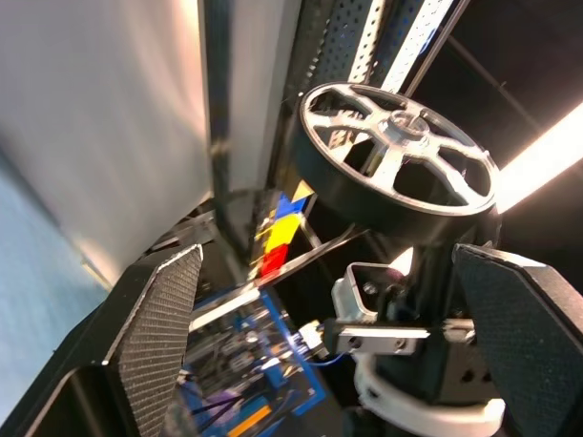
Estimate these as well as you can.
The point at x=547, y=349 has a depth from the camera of 67 mm.
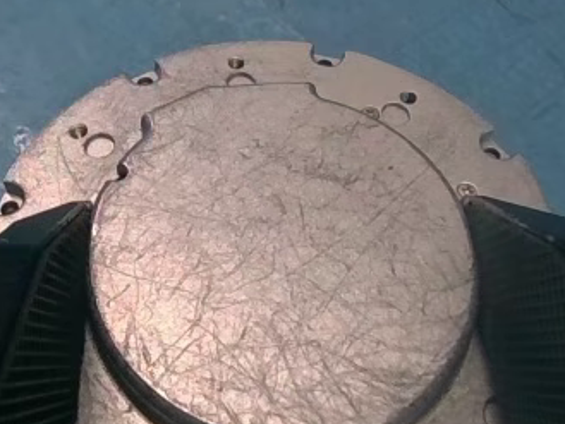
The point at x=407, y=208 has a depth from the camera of 102 mm.
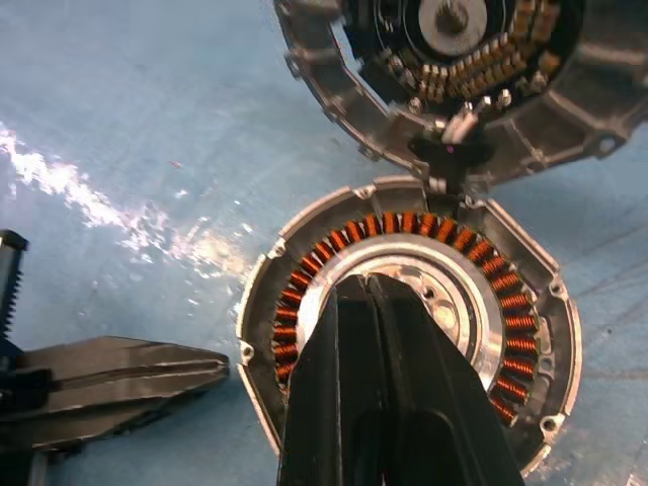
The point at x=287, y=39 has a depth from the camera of 111 mm.
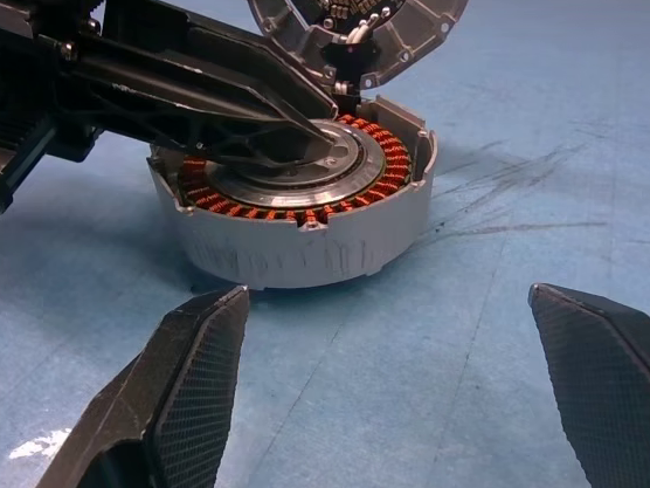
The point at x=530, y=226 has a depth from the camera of 171 mm.
